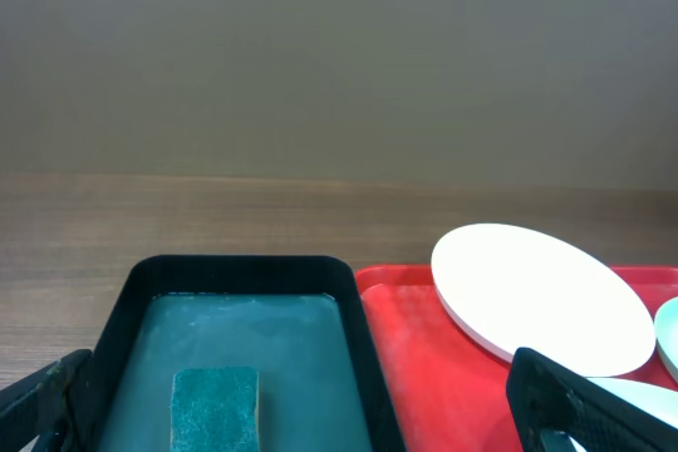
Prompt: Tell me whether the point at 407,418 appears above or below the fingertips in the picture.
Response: below

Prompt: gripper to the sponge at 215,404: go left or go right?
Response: left

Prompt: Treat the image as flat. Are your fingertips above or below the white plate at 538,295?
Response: below

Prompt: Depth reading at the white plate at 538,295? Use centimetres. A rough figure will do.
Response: about 39 centimetres

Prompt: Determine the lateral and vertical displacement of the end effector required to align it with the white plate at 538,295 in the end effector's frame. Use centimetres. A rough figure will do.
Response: right by 22 centimetres; down by 16 centimetres

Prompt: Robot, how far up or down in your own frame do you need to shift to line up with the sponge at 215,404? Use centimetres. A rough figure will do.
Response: down by 13 centimetres

